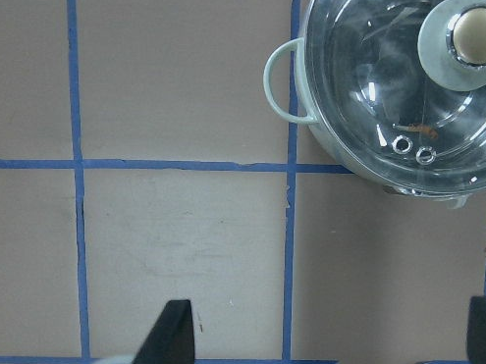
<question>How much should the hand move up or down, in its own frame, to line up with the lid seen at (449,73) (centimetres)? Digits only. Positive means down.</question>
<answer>-9.2</answer>
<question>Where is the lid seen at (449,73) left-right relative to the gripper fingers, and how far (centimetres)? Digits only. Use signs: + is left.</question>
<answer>-9.6</answer>
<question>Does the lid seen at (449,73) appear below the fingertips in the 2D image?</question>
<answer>no</answer>
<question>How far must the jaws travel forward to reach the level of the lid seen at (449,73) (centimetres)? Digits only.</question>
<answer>20.5</answer>
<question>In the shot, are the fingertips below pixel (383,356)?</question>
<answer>no</answer>
